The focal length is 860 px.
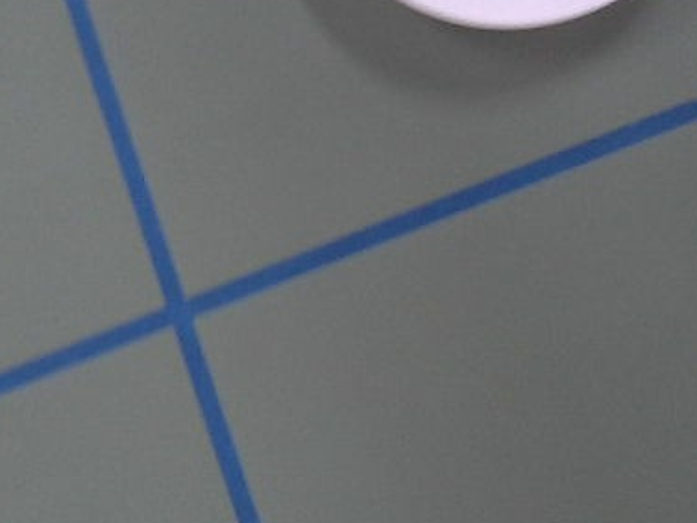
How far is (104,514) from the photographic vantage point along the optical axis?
418 mm

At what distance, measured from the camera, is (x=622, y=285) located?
0.413 meters

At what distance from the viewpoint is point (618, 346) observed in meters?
0.412

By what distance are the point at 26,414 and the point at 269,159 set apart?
17.3 cm

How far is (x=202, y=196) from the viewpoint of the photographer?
422 millimetres

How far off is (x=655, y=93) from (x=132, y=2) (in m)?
0.263

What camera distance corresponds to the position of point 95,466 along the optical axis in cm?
41.9

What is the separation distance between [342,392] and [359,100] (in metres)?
0.143

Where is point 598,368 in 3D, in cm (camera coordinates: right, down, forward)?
(11.8, 5.1, 41.2)

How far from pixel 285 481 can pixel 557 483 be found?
0.422ft

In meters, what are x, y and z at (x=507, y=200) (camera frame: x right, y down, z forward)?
(0.077, -0.030, 0.417)

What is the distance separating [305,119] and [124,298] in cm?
12.6

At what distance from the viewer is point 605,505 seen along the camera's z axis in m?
0.409

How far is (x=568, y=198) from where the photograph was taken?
0.415m

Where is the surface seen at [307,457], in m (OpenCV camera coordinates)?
(-0.020, 0.094, 0.416)

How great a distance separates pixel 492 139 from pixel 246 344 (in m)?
0.156

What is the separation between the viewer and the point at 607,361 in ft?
1.350

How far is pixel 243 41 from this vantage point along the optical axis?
42.4 cm
